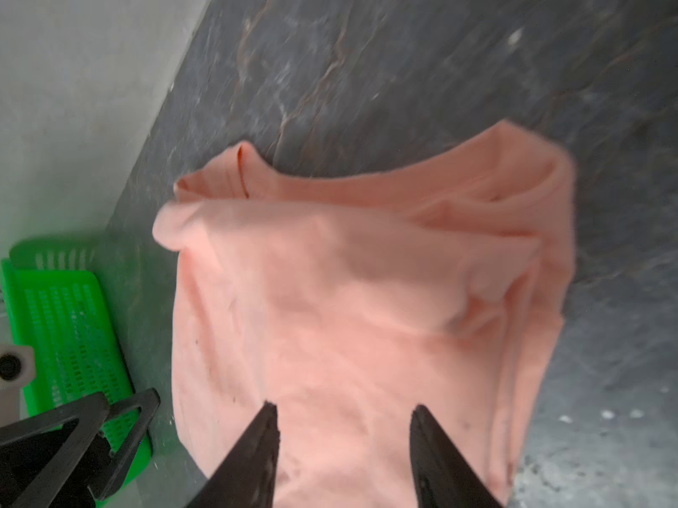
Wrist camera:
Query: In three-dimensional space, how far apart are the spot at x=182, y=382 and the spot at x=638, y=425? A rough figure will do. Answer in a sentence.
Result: The distance of the spot at x=182, y=382 from the spot at x=638, y=425 is about 25 cm.
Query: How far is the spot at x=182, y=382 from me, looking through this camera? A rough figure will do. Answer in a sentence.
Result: The estimated depth of the spot at x=182, y=382 from the camera is 21 cm.
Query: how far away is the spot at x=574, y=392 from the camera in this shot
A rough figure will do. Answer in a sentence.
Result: The scene depth at the spot at x=574, y=392 is 11 cm.
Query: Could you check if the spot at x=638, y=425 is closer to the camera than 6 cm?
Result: no
